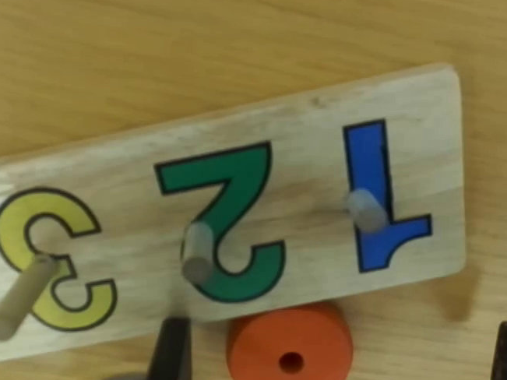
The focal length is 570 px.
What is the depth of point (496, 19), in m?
0.133
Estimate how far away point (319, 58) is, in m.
0.136
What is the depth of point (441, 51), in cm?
13.6
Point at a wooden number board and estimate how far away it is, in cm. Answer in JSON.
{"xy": [250, 170], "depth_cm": 14.0}
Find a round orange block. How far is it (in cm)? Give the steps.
Position in the image: (287, 343)
Endpoints: (229, 369), (352, 347)
Apparent span = sqrt((352 - 229)^2 + (369 - 347)^2) = 125 px
Actual span ≈ 3.5 cm
Depth = focal length * actual span / apparent span = 570 * 3.5 / 125 = 16.0 cm
